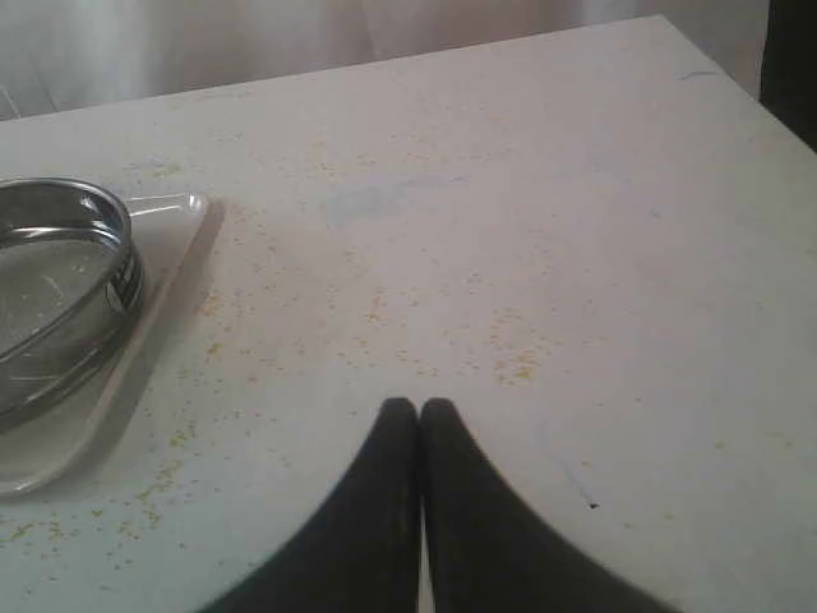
Fingertips to the white tray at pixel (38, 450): how far? Reply in plain English.
Answer: The gap from the gripper tips to the white tray is around 11.1 inches.
